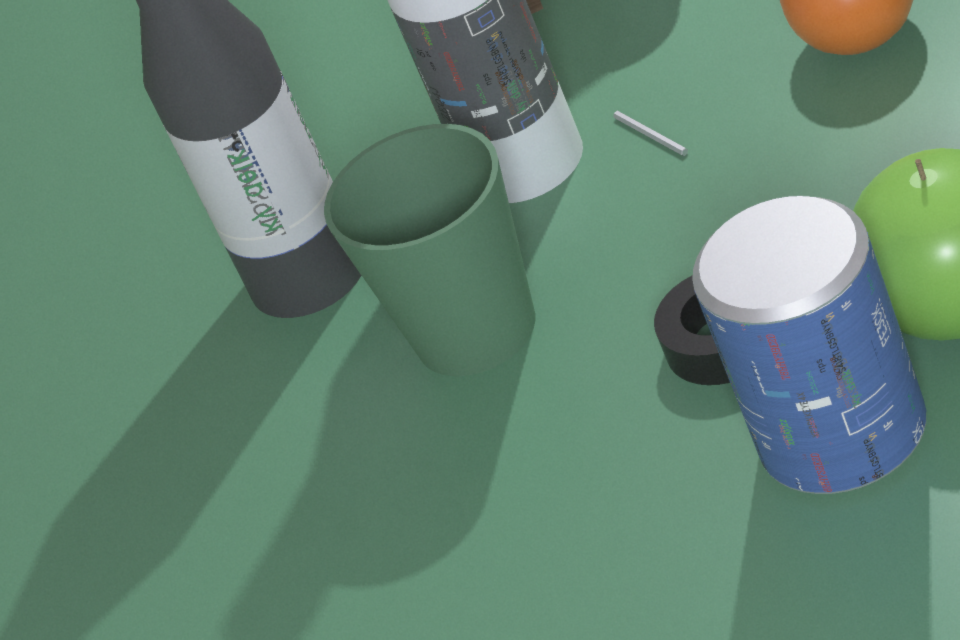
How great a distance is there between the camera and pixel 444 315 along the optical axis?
1.529 meters

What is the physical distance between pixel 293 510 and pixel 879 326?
0.981 ft

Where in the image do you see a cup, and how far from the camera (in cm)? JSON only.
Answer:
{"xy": [449, 270], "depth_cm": 150.8}

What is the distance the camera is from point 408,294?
4.986ft

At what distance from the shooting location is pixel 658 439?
1490 millimetres

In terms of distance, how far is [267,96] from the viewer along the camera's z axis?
5.118 ft

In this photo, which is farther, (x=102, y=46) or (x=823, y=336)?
(x=102, y=46)

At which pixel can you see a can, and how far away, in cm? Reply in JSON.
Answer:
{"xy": [811, 344], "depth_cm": 136.9}

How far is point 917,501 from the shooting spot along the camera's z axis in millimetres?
1413

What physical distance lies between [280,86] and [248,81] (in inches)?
1.02

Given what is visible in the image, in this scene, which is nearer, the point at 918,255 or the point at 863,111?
the point at 918,255

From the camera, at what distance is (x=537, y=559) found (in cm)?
146.1

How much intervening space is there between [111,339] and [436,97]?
0.671 feet

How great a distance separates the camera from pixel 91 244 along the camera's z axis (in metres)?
1.728

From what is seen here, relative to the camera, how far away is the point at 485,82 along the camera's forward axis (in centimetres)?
159.3

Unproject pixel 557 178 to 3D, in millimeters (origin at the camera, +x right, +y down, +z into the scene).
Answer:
(37, -68, 1639)

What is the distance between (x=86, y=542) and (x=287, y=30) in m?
0.364

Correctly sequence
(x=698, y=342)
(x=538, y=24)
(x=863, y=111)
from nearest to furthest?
1. (x=698, y=342)
2. (x=863, y=111)
3. (x=538, y=24)

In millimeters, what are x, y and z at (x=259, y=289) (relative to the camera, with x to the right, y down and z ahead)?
(-106, -15, 1627)
